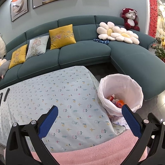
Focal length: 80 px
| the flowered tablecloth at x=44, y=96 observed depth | 43.6cm |
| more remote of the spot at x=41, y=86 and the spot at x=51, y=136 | The spot at x=41, y=86 |
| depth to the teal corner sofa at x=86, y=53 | 92.4cm |
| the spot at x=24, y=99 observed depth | 42.9cm |
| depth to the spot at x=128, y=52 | 77.4cm |
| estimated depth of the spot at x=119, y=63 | 78.2cm |
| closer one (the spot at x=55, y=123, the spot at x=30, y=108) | The spot at x=55, y=123 |
